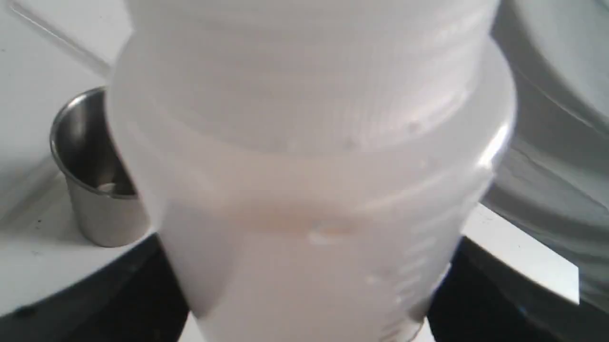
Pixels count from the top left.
Prompt: Based on this photo, what's the distance between the point at [526, 289] and the point at [117, 222]? Give it in centimetres. Roughly is fine. Just the number.
Response: 28

Prompt: Please report the distance between the lens and the point at [40, 91]. Give it in centimetres. Roughly is fine. Just the number.
Response: 41

Prompt: From the camera's point of view, is the point at [39, 215] more than 70 cm away? True or false?
Response: false

